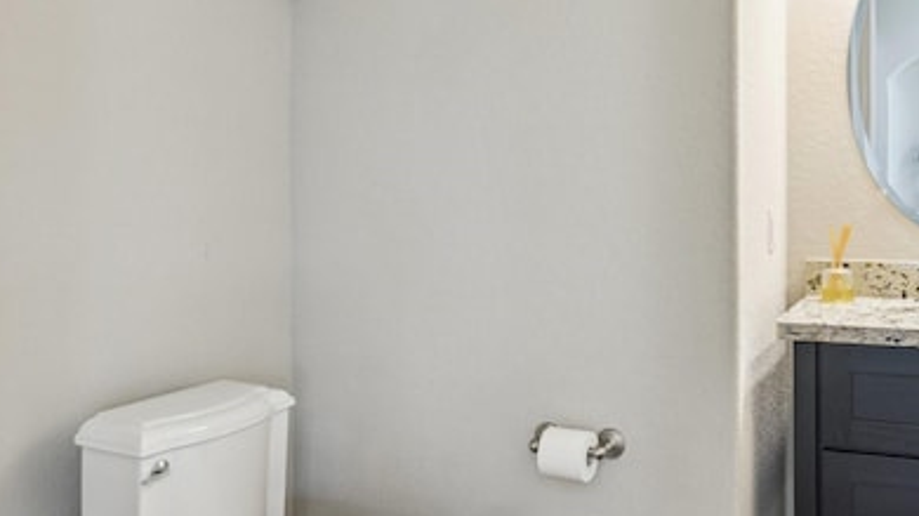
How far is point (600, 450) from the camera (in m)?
2.26
